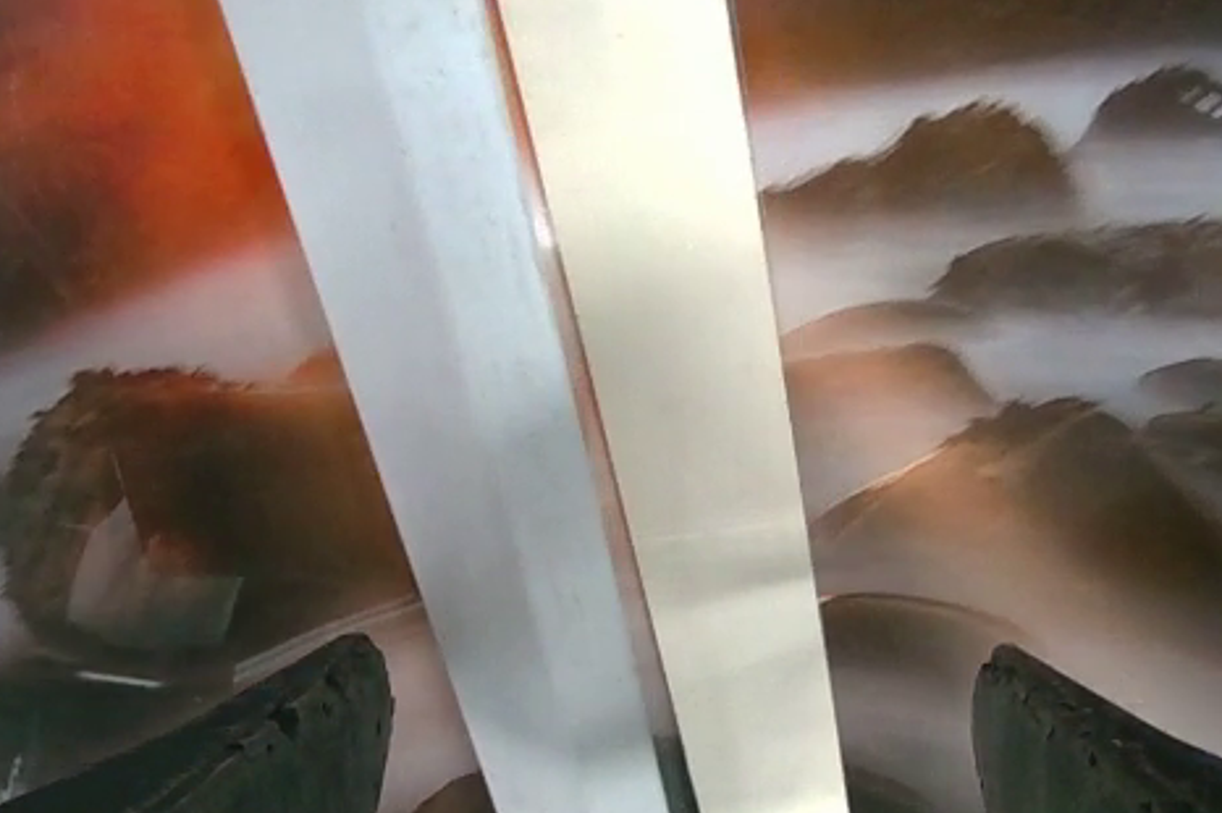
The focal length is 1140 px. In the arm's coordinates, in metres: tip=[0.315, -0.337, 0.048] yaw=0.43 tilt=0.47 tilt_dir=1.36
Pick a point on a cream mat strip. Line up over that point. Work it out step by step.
Cream mat strip: at (680, 410)
Spot straight below the gripper: (641, 588)
Offset right in the picture ≈ 0.005 m
Offset up in the picture ≈ 0.028 m
Picture right, in the arm's axes = (cos(yaw), sin(yaw)) = (cos(0.43), sin(0.43)) = (0.909, 0.417)
Picture up, in the arm's axes = (-sin(yaw), cos(yaw)) = (-0.417, 0.909)
Move = offset right × picture right + offset up × picture up = 0.005 × (0.909, 0.417) + 0.028 × (-0.417, 0.909) = (-0.007, 0.028) m
New position = tip + move = (0.315, -0.337) + (-0.007, 0.028) = (0.308, -0.309) m
Length of the move = √((-0.007)² + 0.028²) = 0.029 m
Already lined up (within 0.02 m)? 0.029 ≥ 0.02, so no
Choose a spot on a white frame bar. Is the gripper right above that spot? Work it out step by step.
White frame bar: at (447, 544)
Spot straight below the gripper: (641, 588)
Offset right in the picture ≈ -0.027 m
Offset up in the picture ≈ 0.017 m
Picture right, in the arm's axes = (cos(yaw), sin(yaw)) = (cos(0.43), sin(0.43)) = (0.909, 0.417)
Picture up, in the arm's axes = (-sin(yaw), cos(yaw)) = (-0.417, 0.909)
Move = offset right × picture right + offset up × picture up = -0.027 × (0.909, 0.417) + 0.017 × (-0.417, 0.909) = (-0.032, 0.004) m
New position = tip + move = (0.315, -0.337) + (-0.032, 0.004) = (0.283, -0.333) m
Length of the move = √((-0.032)² + 0.004²) = 0.032 m
Lined up (within 0.02 m)? 0.032 ≥ 0.02, so no
